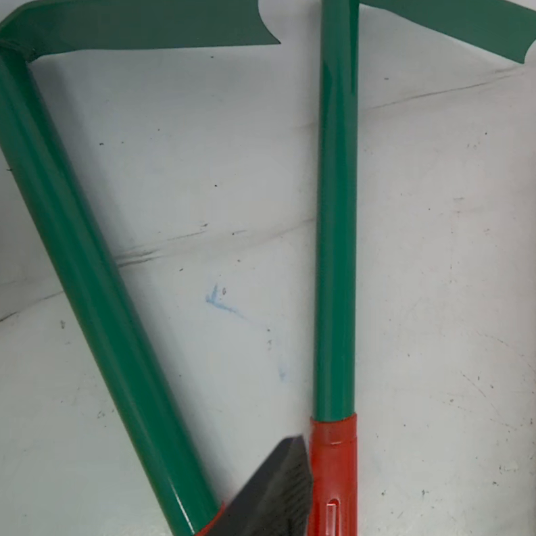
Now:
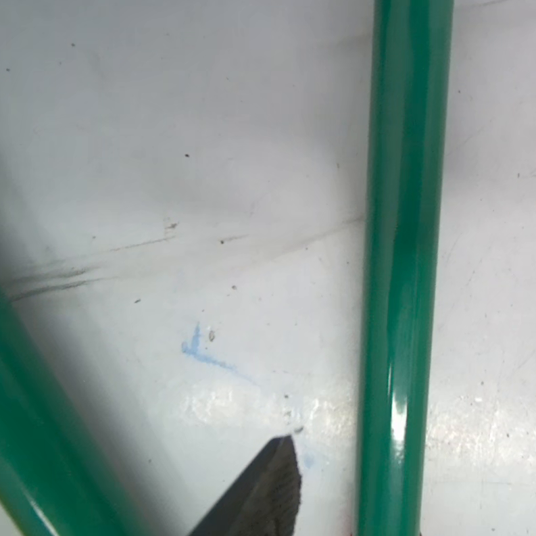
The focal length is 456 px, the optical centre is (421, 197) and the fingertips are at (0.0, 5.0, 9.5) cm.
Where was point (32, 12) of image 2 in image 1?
[138, 113]
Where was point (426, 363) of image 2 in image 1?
[353, 306]
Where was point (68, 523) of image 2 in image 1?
[148, 414]
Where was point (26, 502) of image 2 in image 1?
[128, 401]
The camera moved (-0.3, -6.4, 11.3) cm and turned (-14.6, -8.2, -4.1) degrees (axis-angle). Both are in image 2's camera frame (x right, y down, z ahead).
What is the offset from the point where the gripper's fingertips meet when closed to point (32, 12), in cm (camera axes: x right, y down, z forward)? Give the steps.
In image 1: (138, 113)
Lens distortion: small
With the camera's turn undone = (138, 113) rotated by (14.6, 8.2, 4.1) degrees = (213, -23)
Disparity in x = 213 - 32 = 181 px
Pixels from centre = 213 - 421 = -208 px
Depth = (focal length * move right - pixels from centre * move ahead) / disparity = (456 * (-0.3) - (-208) * 11.3) / 181 = (-136.8 - (-2350.4)) / 181 = 2213.6 / 181 = 12.2 cm
Right of the camera ~ -10.5 cm
Down from the camera ~ -4.7 cm
From the fingertips = (right, down, depth) - fingertips = (-10.5, -4.7, 12.2) - (0.0, 5.0, 9.5) = (-10.5, -9.7, 2.7) cm
Between the fingers? no
